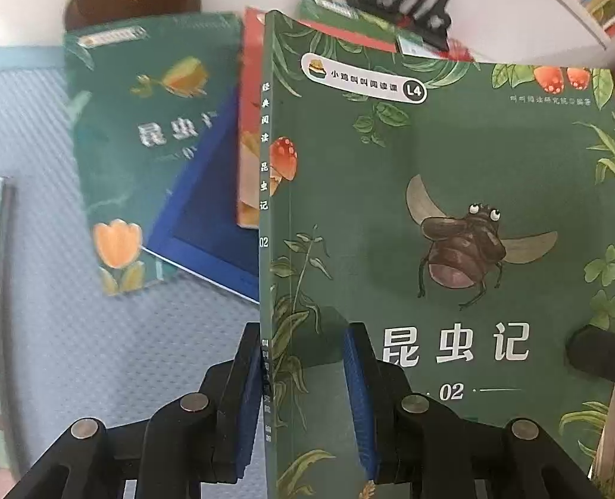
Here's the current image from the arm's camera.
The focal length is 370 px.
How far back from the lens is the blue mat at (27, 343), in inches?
7.0 inches
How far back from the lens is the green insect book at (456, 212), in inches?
5.8 inches
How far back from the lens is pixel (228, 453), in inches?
2.5 inches
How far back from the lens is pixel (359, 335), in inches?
4.4 inches
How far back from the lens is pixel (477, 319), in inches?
5.7 inches
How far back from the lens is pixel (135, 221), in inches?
8.7 inches
